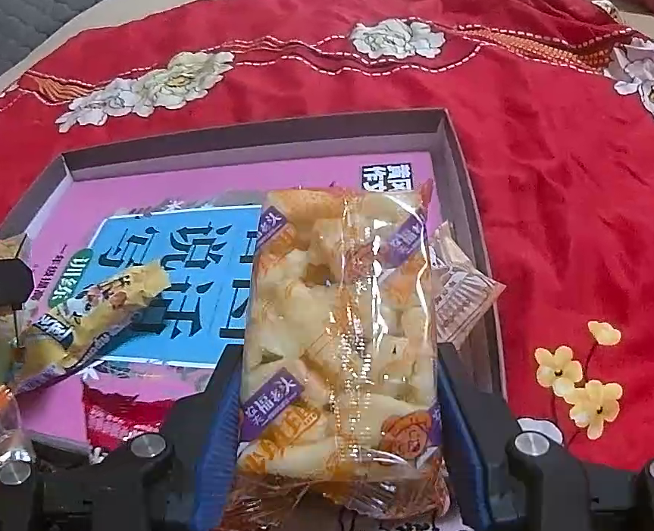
Q: Who is nearer to the camera, the spot at (402,133) or the spot at (563,0)?
A: the spot at (402,133)
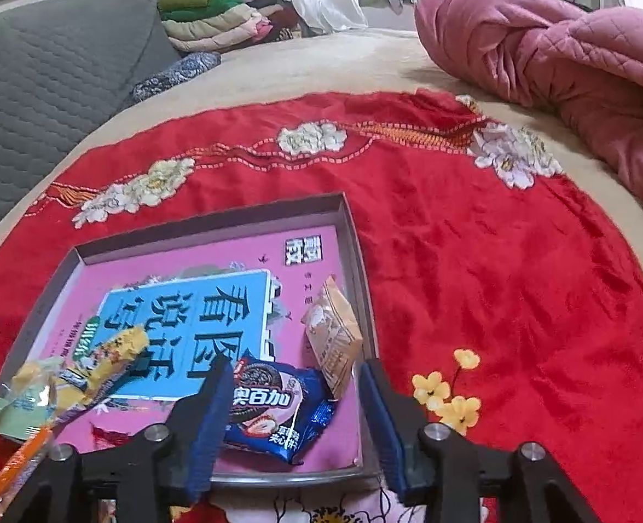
Q: Who is nearer to the camera, the spot at (278,61) or the spot at (213,57)?
A: the spot at (278,61)
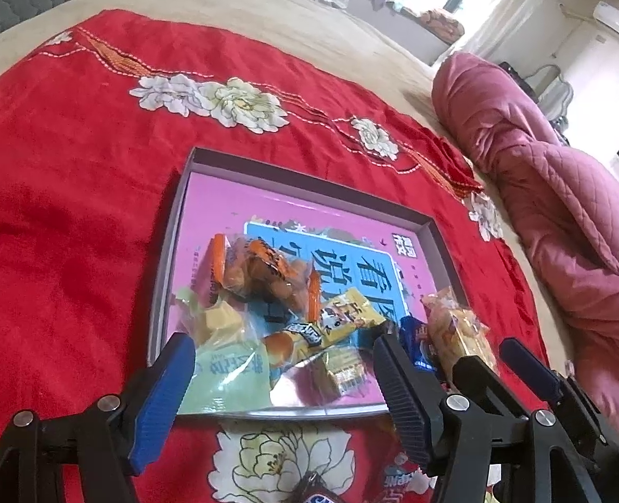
Q: Who is nearer to the camera, the spot at (244,75) or the spot at (242,285)?
A: the spot at (242,285)
